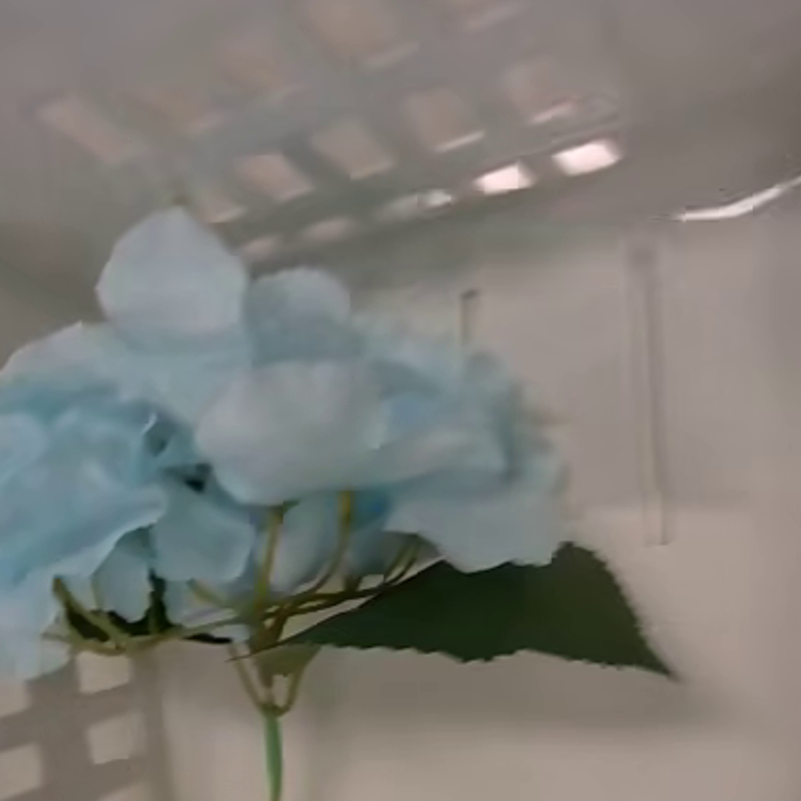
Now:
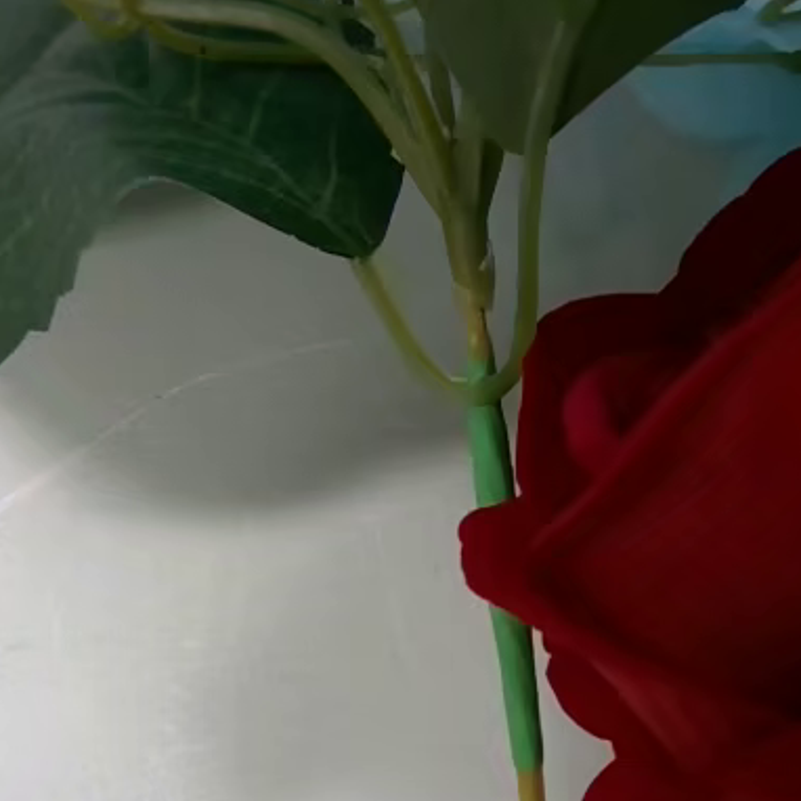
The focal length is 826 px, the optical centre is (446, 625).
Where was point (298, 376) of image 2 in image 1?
out of view
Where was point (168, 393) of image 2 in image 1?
out of view
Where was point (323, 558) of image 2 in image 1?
out of view
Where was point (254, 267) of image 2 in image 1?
out of view
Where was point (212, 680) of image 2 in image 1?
out of view
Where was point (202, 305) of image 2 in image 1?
out of view
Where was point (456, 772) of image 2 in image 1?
out of view
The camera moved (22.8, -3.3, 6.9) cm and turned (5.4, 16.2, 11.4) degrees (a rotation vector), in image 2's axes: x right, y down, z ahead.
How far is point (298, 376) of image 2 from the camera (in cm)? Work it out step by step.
Match in image 1: out of view, so can't triangulate
Estimated depth ≈ 12.8 cm
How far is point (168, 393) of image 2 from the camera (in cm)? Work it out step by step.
Match in image 1: out of view, so can't triangulate
Estimated depth ≈ 13.1 cm
